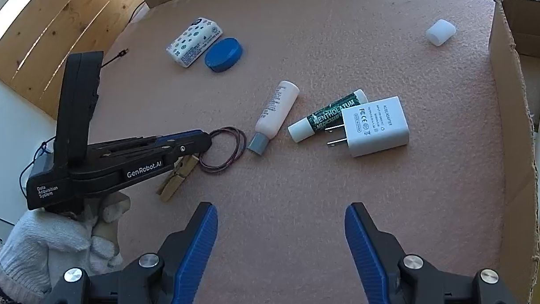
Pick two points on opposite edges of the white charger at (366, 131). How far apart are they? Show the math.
Physical size ≈ 3.7 cm
Endpoints: (360, 104), (372, 153)
Size in pixels = √((372 − 360)² + (153 − 104)²) = 50 px
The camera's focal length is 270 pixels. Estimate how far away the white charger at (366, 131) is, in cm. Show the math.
Depth = focal length × physical size ÷ size in pixels = 270 × 3.7 ÷ 50 = 20.0 cm
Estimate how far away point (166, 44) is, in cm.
43.7
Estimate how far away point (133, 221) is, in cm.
27.0
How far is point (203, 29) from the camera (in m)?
0.34
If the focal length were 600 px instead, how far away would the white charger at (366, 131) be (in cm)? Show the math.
Depth = focal length × physical size ÷ size in pixels = 600 × 3.7 ÷ 50 = 44.4 cm
